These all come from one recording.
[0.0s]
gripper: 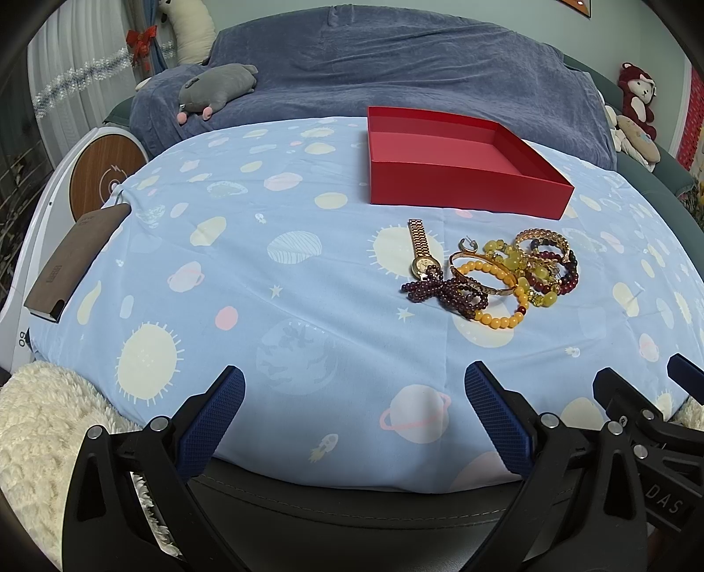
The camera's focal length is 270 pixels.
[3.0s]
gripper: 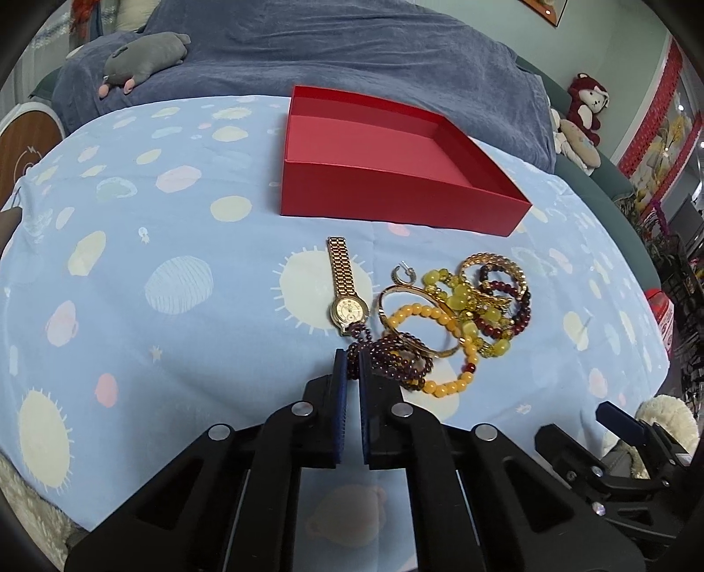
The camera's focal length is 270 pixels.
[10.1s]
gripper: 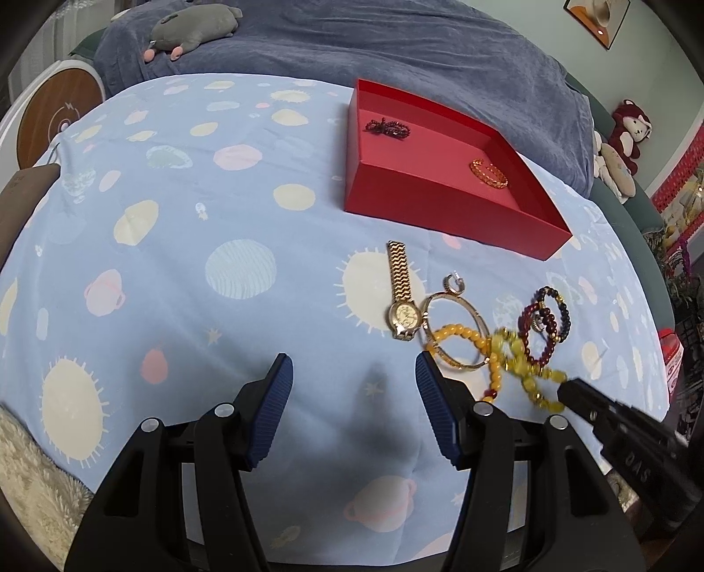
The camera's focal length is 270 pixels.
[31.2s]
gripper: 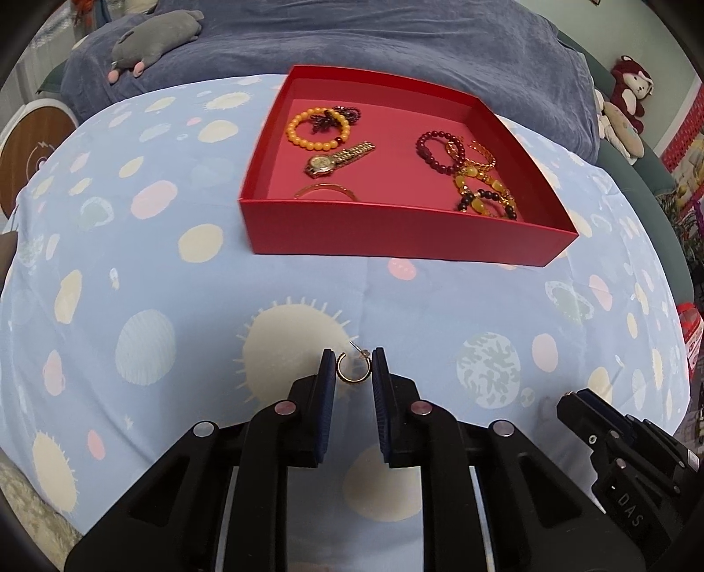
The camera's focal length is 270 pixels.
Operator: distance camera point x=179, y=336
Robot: about 13.3 cm
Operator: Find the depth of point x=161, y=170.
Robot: about 19.4 cm
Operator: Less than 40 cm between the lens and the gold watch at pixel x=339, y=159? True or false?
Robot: true
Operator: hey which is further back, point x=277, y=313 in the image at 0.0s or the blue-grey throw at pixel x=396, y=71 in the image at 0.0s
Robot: the blue-grey throw at pixel x=396, y=71 in the image at 0.0s
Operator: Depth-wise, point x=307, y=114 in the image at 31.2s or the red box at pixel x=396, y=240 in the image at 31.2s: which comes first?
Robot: the red box at pixel x=396, y=240 in the image at 31.2s
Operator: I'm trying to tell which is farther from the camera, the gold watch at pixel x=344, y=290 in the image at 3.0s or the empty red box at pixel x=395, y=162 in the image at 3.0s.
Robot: the empty red box
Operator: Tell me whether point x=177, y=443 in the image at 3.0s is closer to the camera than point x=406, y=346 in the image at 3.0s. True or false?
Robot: true
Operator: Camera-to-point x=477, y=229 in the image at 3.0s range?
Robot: about 24.6 cm
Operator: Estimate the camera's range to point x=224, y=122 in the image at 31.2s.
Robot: about 23.9 cm
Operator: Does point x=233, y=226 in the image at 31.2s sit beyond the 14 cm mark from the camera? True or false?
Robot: true
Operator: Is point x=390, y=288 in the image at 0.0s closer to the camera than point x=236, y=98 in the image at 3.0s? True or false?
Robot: true
